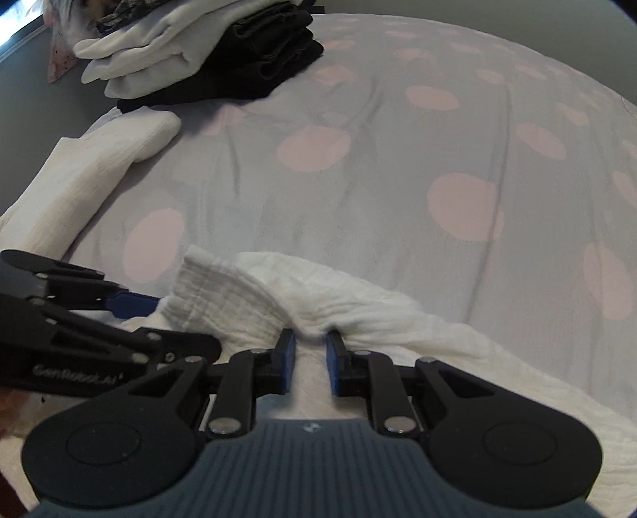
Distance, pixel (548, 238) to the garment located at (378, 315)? approx. 16.2 centimetres
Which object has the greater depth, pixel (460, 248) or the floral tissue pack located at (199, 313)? no floral tissue pack in this image
